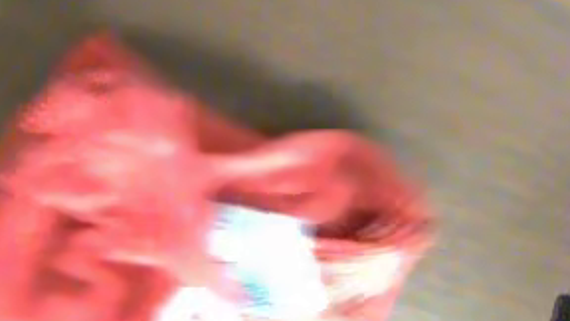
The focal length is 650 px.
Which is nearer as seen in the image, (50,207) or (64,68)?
(50,207)

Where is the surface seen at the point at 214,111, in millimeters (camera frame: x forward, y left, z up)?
(282, 31, 22)

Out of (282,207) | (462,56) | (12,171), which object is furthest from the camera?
(462,56)

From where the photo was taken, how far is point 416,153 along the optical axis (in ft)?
1.04

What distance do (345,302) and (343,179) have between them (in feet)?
0.16

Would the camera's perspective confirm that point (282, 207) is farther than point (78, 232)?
Yes

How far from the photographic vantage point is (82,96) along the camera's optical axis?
0.720 feet

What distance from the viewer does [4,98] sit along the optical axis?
252 mm

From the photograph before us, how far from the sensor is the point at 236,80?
0.28 metres

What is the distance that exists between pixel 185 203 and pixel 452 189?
0.498ft

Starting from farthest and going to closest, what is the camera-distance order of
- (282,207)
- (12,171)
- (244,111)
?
(244,111)
(282,207)
(12,171)

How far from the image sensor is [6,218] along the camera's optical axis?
0.21 metres

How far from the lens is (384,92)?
0.31 m

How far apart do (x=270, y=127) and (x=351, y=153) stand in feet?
0.13

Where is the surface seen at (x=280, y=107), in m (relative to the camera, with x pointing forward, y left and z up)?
(0.291, 0.003, 0.024)

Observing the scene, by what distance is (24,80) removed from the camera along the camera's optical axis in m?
0.25

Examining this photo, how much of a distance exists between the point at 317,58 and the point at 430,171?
0.08 m

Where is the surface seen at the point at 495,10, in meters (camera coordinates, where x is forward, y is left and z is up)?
(0.325, -0.105, 0.075)

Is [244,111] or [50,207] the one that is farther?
[244,111]

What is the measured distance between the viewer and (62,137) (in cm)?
22.0

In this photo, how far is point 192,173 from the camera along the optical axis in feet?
0.75

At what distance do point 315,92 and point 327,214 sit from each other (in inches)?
2.54

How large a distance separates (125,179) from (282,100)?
0.09 metres
